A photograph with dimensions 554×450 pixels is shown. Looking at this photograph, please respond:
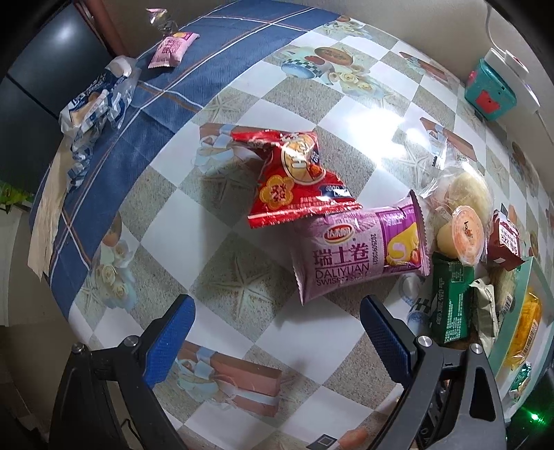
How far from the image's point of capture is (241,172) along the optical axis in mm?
172

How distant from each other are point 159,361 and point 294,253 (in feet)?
0.338

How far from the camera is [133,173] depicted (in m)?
0.179

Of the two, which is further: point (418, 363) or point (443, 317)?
point (443, 317)

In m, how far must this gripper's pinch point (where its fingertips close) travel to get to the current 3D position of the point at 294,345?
0.053

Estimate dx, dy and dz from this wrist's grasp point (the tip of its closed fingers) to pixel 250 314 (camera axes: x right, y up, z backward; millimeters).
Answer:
(-19, -23, -23)

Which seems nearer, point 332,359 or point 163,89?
point 332,359

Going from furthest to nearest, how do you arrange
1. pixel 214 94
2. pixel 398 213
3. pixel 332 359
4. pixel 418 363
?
pixel 214 94 → pixel 332 359 → pixel 398 213 → pixel 418 363

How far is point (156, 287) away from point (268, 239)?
106 millimetres

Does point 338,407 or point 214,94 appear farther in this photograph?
point 214,94

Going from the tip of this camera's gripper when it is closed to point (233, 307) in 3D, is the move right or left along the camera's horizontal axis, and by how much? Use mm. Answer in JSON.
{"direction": "left", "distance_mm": 32}

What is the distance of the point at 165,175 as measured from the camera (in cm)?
17.6

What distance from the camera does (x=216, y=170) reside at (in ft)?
0.570

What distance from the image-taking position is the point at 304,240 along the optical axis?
0.132 metres

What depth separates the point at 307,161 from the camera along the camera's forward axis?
0.398 ft

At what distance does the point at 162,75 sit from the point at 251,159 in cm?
22.1

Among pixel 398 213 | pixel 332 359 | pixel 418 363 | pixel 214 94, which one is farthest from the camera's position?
pixel 214 94

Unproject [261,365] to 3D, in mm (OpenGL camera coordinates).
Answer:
(-11, -100, -146)

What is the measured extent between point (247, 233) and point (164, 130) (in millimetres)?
150

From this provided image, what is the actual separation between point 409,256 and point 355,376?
0.107 m

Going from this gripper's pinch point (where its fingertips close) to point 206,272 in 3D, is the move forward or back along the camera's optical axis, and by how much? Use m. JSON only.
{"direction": "forward", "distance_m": 0.029}

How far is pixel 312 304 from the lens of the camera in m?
0.153

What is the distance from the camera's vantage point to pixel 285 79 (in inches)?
7.48

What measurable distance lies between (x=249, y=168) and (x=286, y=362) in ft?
0.527

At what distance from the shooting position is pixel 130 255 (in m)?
0.165

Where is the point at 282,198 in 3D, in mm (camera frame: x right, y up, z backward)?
(4, 23, -123)

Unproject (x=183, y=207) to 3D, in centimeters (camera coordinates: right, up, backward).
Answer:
(-7.9, 2.6, -17.0)
